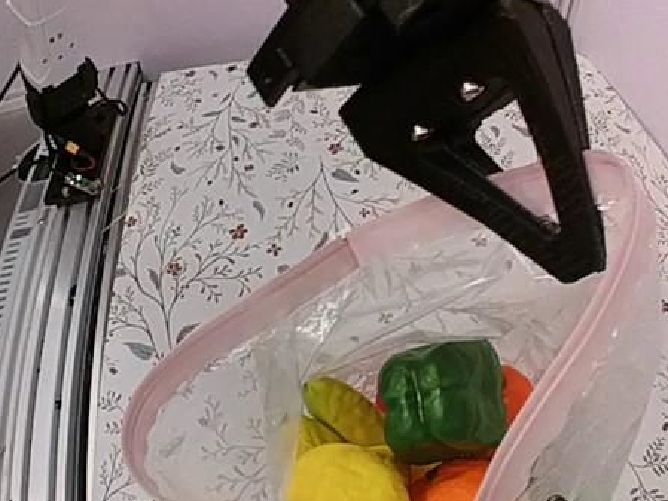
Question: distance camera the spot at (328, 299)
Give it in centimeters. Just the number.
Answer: 21.9

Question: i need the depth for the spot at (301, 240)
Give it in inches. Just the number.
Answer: 20.2

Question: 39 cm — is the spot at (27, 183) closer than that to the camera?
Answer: No

